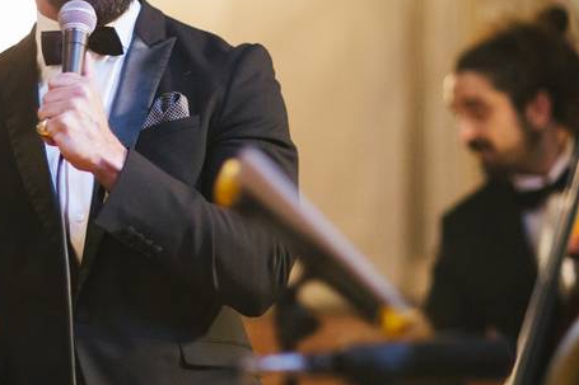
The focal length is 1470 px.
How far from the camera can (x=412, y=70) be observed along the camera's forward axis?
5.11 m

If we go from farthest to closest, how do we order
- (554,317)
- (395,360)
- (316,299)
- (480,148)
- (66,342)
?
(316,299) → (480,148) → (554,317) → (66,342) → (395,360)

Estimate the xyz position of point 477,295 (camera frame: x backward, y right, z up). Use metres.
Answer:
(-4.18, 0.52, -0.28)

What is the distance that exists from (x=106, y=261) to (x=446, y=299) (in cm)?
203

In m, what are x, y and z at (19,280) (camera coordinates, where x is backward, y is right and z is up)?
(-2.36, -0.43, -0.14)

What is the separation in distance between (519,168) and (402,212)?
0.89 m

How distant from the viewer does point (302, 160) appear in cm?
509

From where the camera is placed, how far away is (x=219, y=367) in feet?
7.65

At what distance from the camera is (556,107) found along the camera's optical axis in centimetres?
423

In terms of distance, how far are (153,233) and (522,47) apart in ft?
7.51

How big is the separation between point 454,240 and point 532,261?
0.23 m

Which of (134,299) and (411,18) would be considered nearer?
(134,299)

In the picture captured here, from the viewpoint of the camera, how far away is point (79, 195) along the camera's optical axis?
7.91ft

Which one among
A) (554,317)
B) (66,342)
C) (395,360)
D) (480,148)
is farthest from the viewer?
(480,148)

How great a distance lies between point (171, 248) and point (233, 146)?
0.26 m

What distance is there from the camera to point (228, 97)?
7.92 feet

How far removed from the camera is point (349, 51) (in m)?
5.14

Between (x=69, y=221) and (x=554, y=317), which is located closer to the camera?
(x=69, y=221)

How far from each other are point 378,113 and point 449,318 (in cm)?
114

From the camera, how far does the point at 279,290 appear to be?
2.35 metres

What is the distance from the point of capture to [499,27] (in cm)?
432

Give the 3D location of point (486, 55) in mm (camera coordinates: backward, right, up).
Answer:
(-4231, 559, 391)

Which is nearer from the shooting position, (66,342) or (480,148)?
(66,342)
